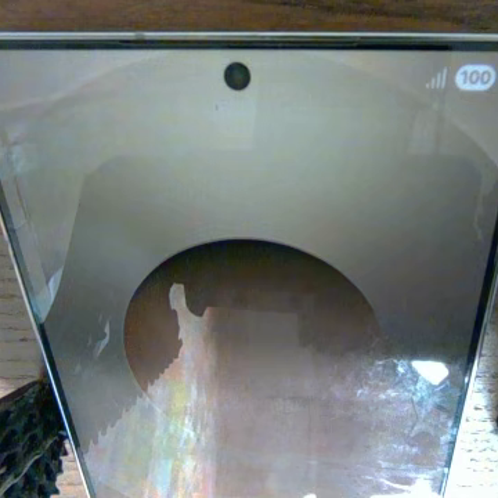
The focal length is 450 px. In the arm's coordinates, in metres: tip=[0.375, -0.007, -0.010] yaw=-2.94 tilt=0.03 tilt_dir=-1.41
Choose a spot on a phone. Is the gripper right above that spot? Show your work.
Phone: pixel (248, 249)
Going straight down, the gripper lands at: (295, 408)
Gap right in the image ≈ -0.008 m
Gap up in the image ≈ 0.038 m
Image right, in the arm's axes = (cos(yaw), sin(yaw)) = (cos(-2.94), sin(-2.94)) = (-0.980, -0.200)
Image up, in the arm's axes = (-sin(yaw), cos(yaw)) = (0.200, -0.980)
Move = gap right × image right + gap up × image up = -0.008 × (-0.980, -0.200) + 0.038 × (0.200, -0.980) = (0.015, -0.036) m
Goal = tip + move = (0.375, -0.007) + (0.015, -0.036) = (0.390, -0.043) m
Length of the move = √(0.015² + (-0.036)²) = 0.039 m
Lined up (within 0.02 m)? 0.039 ≥ 0.02, so no
